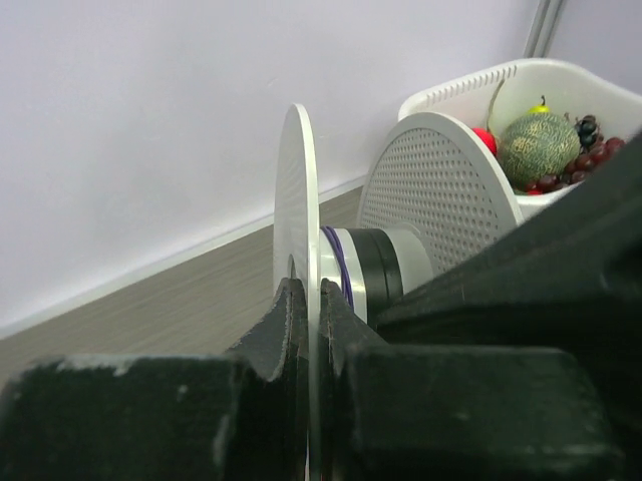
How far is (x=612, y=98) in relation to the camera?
1.977 feet

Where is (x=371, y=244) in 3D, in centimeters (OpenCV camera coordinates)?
(2.2, 0.1, 17.8)

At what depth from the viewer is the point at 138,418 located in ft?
0.102

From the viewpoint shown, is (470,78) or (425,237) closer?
(425,237)

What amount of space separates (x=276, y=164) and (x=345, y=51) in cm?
19.9

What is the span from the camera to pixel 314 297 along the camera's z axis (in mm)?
115

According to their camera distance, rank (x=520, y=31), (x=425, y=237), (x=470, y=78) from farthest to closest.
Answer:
(x=520, y=31) > (x=470, y=78) > (x=425, y=237)

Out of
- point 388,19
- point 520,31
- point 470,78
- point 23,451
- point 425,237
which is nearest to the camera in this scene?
point 23,451

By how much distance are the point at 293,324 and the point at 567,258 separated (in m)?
0.062

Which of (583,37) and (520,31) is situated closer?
(583,37)

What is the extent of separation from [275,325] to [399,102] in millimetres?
656

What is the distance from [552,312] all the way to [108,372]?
0.061m

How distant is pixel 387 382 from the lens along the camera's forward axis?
0.033 meters

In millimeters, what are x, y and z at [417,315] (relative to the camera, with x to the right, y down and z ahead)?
(25, 19, 103)

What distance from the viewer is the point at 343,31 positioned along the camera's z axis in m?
0.547

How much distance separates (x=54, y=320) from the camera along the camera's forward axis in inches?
22.38

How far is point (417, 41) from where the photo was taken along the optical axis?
617 millimetres

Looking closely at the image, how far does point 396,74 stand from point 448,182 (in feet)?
1.792

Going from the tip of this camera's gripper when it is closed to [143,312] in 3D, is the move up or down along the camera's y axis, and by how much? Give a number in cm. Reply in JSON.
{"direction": "down", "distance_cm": 8.2}

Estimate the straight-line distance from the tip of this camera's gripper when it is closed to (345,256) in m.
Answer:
0.028

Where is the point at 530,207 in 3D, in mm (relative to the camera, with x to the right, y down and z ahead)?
(239, -40, 449)

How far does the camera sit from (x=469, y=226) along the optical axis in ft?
0.477

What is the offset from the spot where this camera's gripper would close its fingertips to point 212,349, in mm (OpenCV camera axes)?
(-141, 122, 368)

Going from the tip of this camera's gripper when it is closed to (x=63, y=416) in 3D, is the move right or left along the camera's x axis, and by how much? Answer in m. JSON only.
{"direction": "left", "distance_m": 0.017}

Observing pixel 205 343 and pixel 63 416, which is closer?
pixel 63 416

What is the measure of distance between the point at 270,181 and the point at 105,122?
0.257m

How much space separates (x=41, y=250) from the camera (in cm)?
54.0
